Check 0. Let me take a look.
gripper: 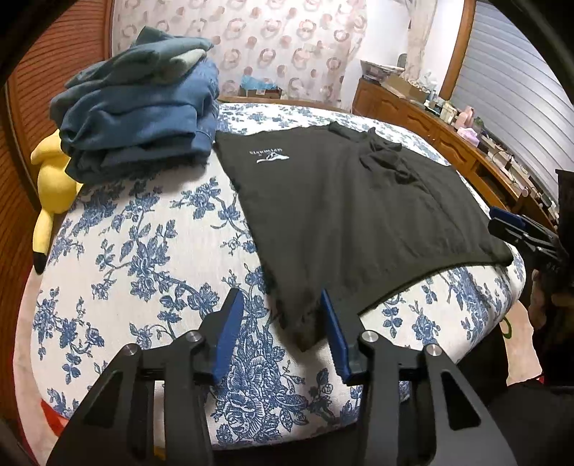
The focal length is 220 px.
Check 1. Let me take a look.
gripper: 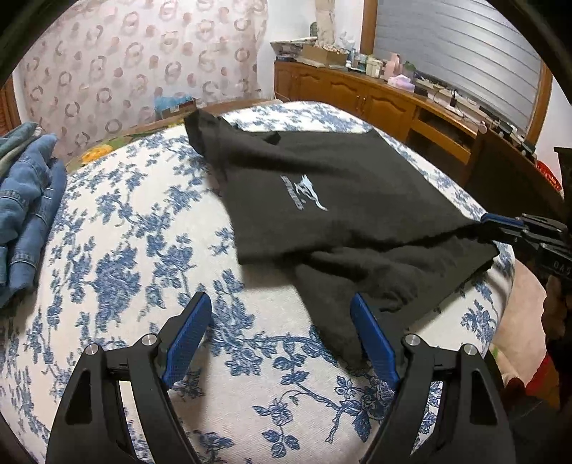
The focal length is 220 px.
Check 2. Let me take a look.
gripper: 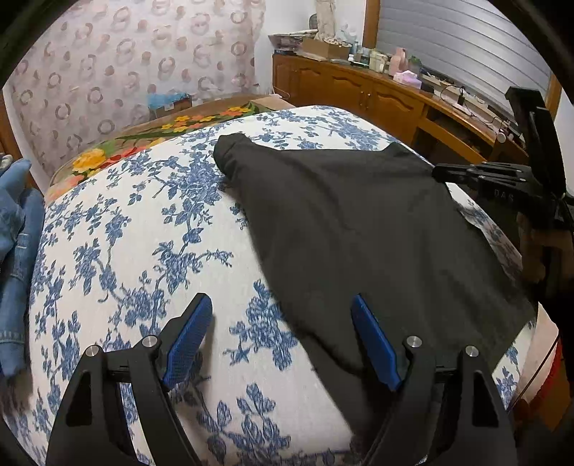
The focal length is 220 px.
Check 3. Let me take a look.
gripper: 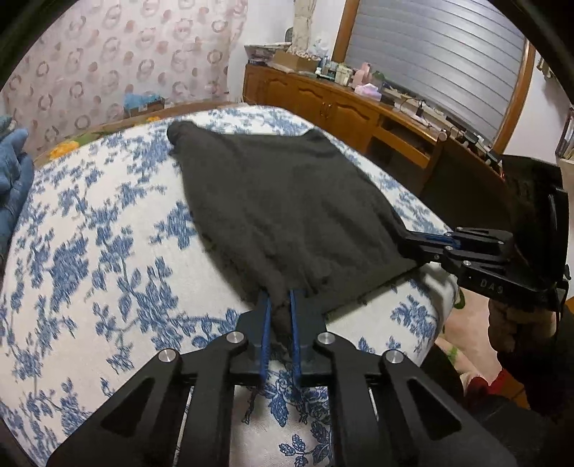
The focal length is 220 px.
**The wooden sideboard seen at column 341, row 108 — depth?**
117.2 cm

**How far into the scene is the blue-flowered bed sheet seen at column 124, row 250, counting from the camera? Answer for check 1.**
14.6 cm

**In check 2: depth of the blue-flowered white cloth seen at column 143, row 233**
15.6 cm

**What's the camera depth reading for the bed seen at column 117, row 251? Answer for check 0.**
13.3 cm

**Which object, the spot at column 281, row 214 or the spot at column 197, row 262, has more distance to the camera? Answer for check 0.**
The spot at column 281, row 214

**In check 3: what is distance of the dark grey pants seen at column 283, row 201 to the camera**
18.7 cm

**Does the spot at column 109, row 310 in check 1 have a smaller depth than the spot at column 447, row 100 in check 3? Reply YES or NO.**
YES

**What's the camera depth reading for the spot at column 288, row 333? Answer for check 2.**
11.7 cm

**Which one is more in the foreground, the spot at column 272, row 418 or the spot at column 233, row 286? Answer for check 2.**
The spot at column 272, row 418

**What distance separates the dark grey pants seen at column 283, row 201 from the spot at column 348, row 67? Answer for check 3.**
176.4 cm

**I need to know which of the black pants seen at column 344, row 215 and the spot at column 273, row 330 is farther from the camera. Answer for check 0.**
The black pants seen at column 344, row 215

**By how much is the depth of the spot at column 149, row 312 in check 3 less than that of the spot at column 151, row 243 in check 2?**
3.2 cm

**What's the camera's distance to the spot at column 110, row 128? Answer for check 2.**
119.1 cm

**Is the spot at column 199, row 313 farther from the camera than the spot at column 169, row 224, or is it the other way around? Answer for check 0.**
The spot at column 169, row 224

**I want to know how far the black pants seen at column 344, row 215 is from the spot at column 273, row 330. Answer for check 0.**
11.2 cm

